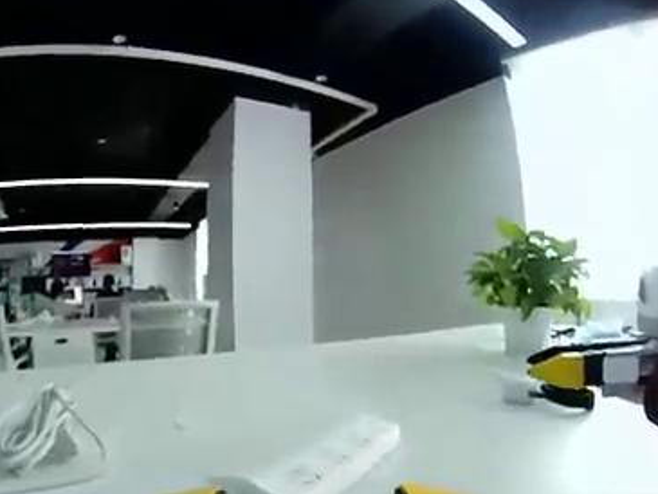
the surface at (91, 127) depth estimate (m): 3.27
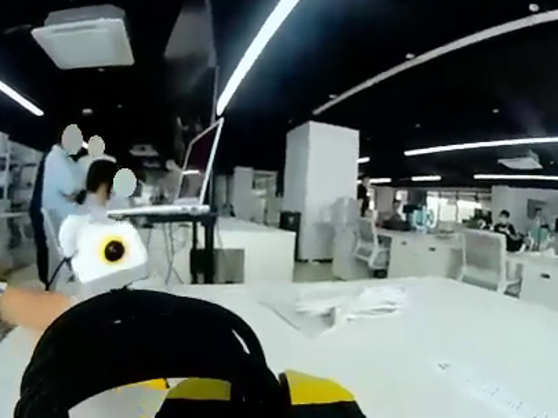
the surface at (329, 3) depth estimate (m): 2.24
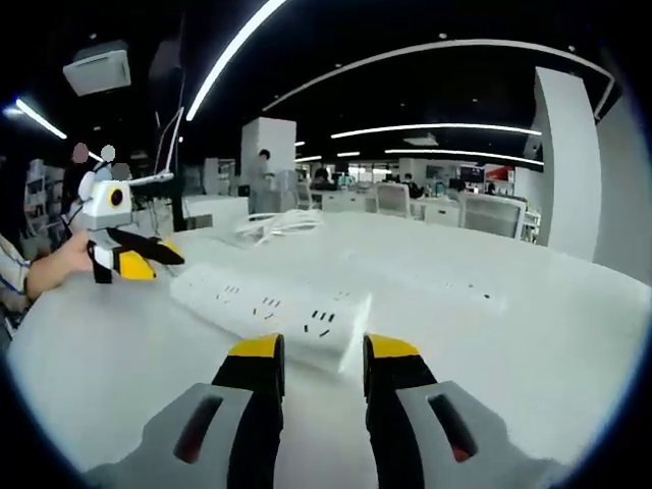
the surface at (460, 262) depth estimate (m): 0.35
